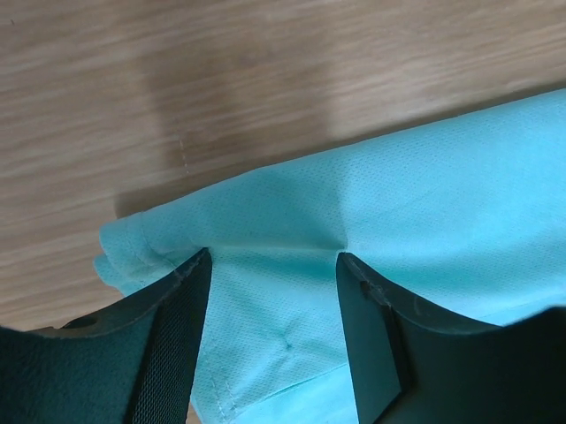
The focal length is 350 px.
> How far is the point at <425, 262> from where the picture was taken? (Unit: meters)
It's roughly 0.155 meters from the lens.
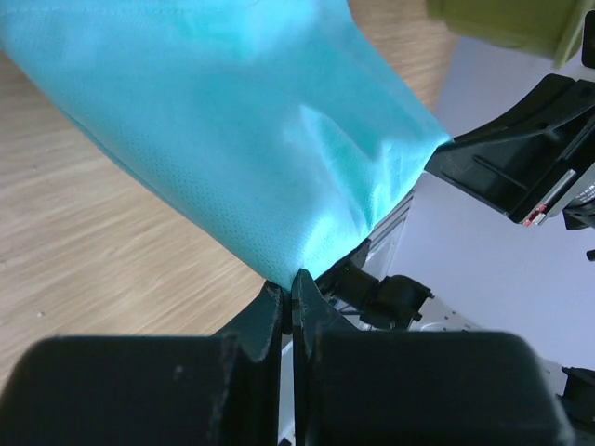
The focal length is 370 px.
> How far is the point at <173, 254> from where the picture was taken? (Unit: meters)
It's roughly 0.288 meters from the lens.
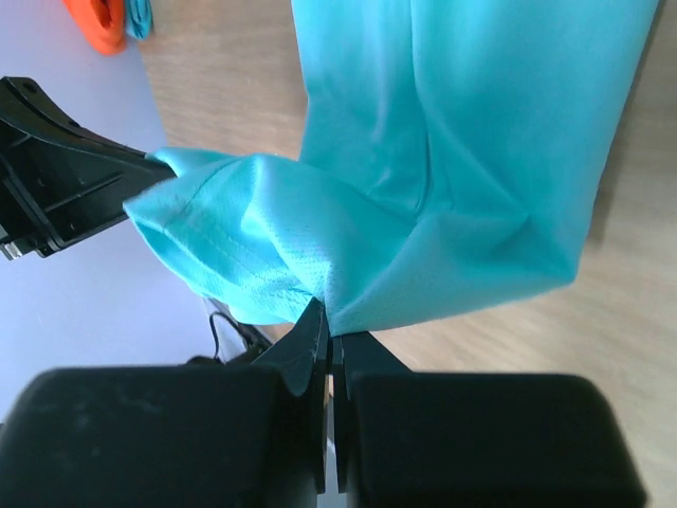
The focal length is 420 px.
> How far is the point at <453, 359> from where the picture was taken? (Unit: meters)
It's roughly 0.307 meters from the lens.
